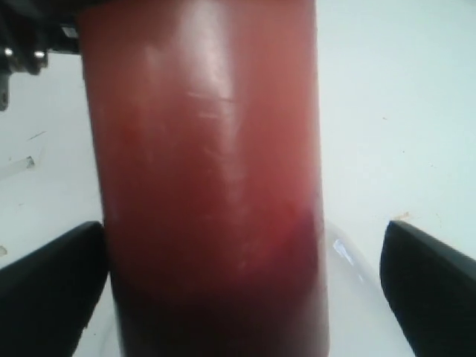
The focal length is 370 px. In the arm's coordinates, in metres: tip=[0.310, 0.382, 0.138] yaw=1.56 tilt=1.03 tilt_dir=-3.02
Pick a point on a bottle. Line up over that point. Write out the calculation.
Bottle: at (209, 185)
Going straight down, the gripper lands at: (242, 266)
Error right in the picture ~ 0.000 m
Error up in the picture ~ 0.002 m
Picture right, in the arm's axes = (cos(yaw), sin(yaw)) = (cos(1.56), sin(1.56)) = (0.011, 1.000)
Picture up, in the arm's axes = (-sin(yaw), cos(yaw)) = (-1.000, 0.011)
Move = error right * picture right + error up * picture up = 0.000 * (0.011, 1.000) + 0.002 * (-1.000, 0.011) = (-0.002, 0.000) m
Goal = tip + move = (0.310, 0.382) + (-0.002, 0.000) = (0.308, 0.382) m
Distance to move = sqrt((-0.002)**2 + 0.000**2) = 0.002 m
Lined up already (within 0.02 m)? 0.002 < 0.02, so yes
